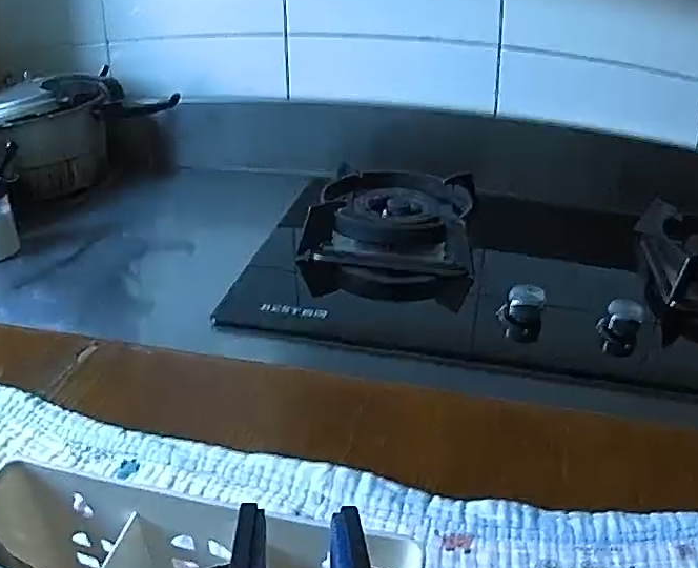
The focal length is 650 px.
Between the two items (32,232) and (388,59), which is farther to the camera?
(388,59)

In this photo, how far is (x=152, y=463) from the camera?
461 mm

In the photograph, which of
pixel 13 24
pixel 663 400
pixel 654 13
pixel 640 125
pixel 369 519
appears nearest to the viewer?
pixel 369 519

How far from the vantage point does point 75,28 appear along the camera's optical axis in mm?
1026

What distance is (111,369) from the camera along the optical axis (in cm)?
56.8

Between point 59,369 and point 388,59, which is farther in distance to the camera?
point 388,59

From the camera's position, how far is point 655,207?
817mm

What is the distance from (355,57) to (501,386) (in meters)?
0.60

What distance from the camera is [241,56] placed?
3.287ft

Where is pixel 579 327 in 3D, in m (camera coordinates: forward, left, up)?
(0.665, -0.248, -0.042)

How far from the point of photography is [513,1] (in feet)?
2.85

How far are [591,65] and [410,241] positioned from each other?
0.42 m

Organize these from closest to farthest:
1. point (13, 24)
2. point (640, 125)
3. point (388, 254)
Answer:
point (388, 254), point (640, 125), point (13, 24)

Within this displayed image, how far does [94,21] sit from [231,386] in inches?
31.58

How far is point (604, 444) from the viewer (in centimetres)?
49.5

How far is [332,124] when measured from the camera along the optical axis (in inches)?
39.52

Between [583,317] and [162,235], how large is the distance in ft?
1.79

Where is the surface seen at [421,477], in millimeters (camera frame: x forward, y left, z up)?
(461, -55, -141)

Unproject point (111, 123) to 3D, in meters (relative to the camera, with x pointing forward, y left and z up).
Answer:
(1.074, 0.412, 0.293)

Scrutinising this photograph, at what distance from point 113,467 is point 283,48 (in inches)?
29.19

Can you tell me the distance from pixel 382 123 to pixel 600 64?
1.152 ft

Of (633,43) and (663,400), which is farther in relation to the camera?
(633,43)

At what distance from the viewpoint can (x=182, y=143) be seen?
1.06 m
